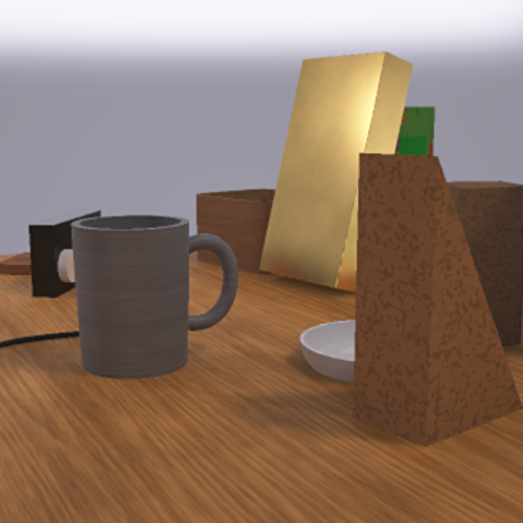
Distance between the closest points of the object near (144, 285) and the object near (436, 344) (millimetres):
119 millimetres
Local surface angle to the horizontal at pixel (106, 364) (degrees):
87°
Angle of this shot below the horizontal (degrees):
10°
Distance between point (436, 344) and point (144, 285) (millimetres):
172 millimetres
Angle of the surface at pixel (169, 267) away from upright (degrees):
1°
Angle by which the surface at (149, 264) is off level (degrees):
89°
